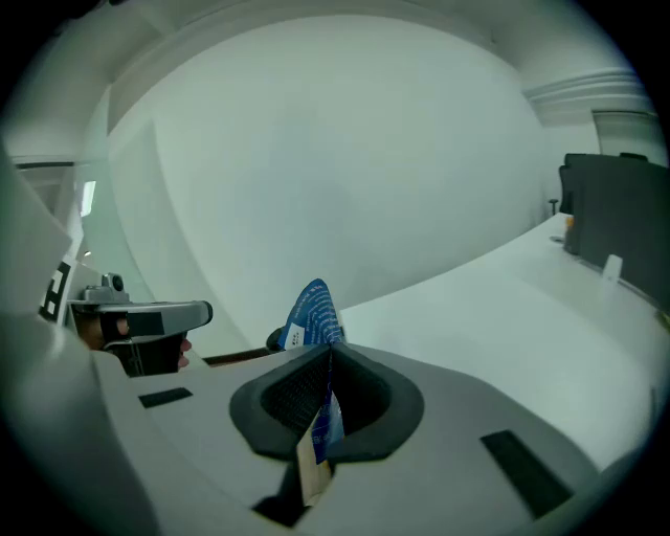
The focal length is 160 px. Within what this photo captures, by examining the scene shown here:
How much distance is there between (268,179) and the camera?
0.808 m

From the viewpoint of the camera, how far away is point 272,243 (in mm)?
927

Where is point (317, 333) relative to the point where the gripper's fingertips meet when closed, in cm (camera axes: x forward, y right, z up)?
(1.7, -0.6, -0.3)

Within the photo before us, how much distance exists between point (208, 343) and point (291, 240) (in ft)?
4.125

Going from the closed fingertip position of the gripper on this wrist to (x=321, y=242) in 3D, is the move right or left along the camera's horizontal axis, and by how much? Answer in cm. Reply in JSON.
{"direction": "left", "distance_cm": 6.7}

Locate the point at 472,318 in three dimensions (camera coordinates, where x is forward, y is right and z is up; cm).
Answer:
(20.7, 23.3, -9.0)

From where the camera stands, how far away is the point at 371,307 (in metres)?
0.333

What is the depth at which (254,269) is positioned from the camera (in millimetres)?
966

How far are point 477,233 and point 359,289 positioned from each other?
1132mm

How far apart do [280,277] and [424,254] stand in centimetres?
103.0

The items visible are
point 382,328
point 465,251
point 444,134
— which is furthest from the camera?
point 465,251

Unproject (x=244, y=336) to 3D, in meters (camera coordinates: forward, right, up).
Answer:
(1.128, -0.734, -0.586)

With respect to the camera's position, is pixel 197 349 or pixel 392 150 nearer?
pixel 392 150

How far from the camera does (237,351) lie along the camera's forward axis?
1.173 metres

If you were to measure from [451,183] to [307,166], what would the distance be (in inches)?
39.73

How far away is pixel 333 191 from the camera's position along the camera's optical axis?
0.870 meters

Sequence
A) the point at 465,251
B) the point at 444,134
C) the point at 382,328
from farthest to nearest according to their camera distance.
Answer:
the point at 465,251 → the point at 444,134 → the point at 382,328

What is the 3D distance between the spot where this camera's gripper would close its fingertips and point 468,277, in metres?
0.363

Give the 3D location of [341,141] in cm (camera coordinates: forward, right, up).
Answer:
(78.2, 4.5, 72.0)

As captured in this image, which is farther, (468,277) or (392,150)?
(392,150)

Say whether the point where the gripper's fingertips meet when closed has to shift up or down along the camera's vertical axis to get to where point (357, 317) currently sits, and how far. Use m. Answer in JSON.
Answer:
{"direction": "down", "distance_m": 0.057}

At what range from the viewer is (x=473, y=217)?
1.004m

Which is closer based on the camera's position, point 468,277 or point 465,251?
point 468,277

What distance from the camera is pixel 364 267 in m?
1.041

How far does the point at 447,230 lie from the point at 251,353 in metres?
1.882

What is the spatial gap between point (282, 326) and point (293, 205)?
86.5 cm

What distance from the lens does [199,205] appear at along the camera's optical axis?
79.3cm
